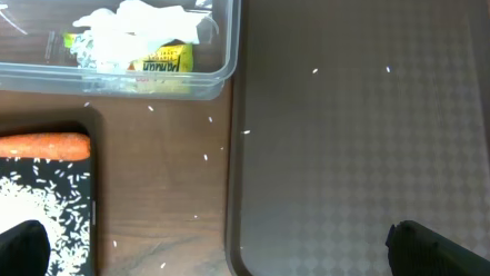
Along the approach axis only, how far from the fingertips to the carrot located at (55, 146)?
Around 23.9 centimetres

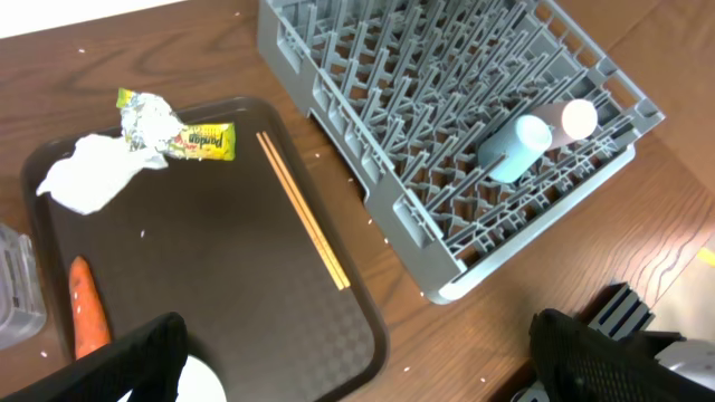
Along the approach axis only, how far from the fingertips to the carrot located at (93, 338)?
Around 17.7 centimetres

